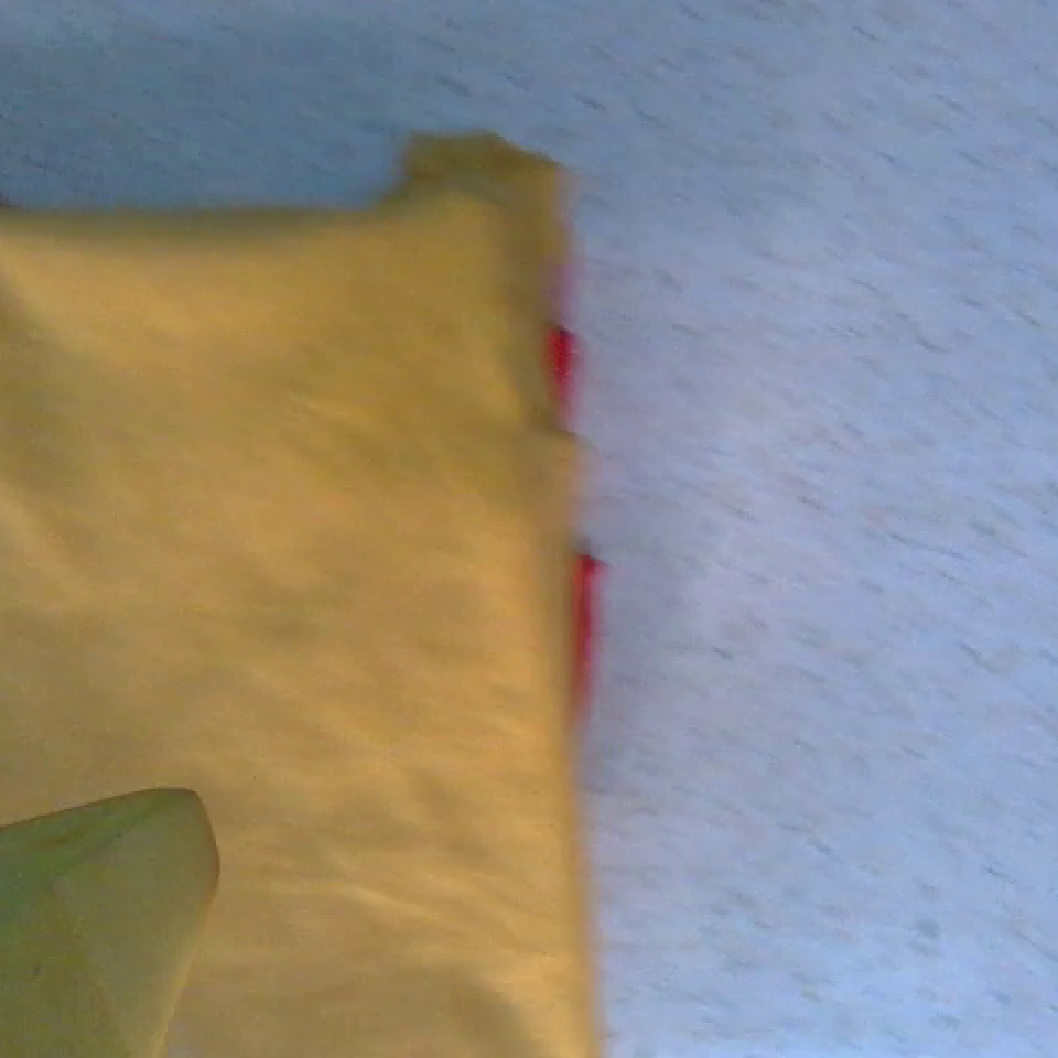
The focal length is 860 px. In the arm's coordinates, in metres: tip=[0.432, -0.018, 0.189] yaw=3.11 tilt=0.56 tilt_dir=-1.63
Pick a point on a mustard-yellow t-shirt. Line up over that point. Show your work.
Mustard-yellow t-shirt: pixel (252, 574)
Going straight down, the gripper lands at: (630, 685)
Offset right in the picture ~ -0.078 m
Offset up in the picture ~ 0.032 m
Picture right, in the arm's axes = (cos(yaw), sin(yaw)) = (cos(3.11), sin(3.11)) = (-1.000, 0.032)
Picture up, in the arm's axes = (-sin(yaw), cos(yaw)) = (-0.032, -1.000)
Move = offset right * picture right + offset up * picture up = -0.078 * (-1.000, 0.032) + 0.032 * (-0.032, -1.000) = (0.077, -0.034) m
Target = tip + move = (0.432, -0.018) + (0.077, -0.034) = (0.509, -0.052) m
Distance to move = sqrt(0.077**2 + (-0.034)**2) = 0.084 m
Lined up already (within 0.02 m)? 0.084 >= 0.02, so no
